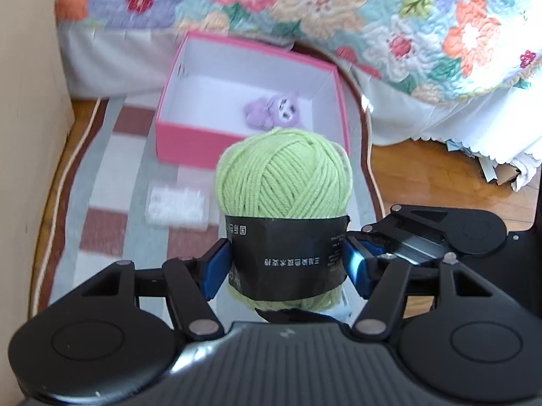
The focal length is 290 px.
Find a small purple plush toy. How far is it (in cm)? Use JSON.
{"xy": [279, 111], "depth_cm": 53.1}
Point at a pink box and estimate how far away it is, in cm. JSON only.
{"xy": [218, 73], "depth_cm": 48.9}
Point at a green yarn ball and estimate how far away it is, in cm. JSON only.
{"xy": [279, 172], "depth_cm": 13.1}
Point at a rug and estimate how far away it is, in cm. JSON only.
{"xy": [102, 228], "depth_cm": 35.1}
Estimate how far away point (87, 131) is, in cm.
40.3
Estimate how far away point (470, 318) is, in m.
0.061
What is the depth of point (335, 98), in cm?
50.2
